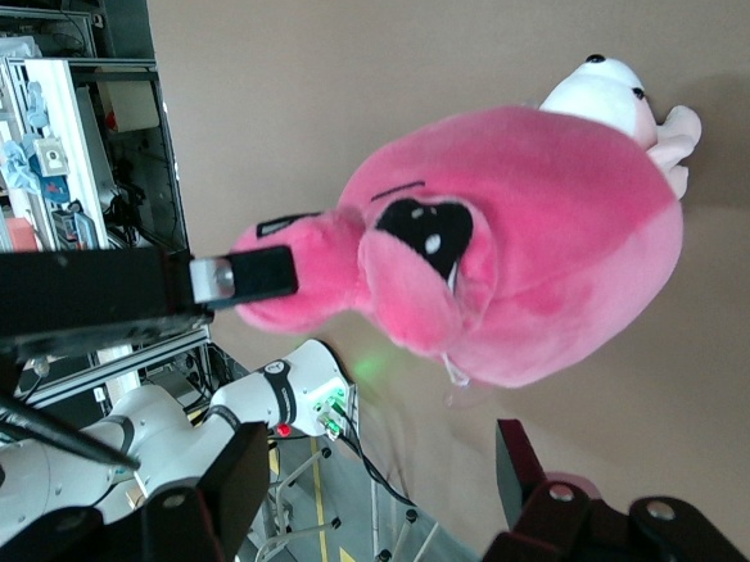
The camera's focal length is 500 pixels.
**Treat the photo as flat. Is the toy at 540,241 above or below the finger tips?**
Above

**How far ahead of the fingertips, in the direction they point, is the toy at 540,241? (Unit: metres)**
About 0.051 m

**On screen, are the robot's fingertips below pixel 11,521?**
No

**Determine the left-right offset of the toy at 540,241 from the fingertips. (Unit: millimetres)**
64 mm to the right

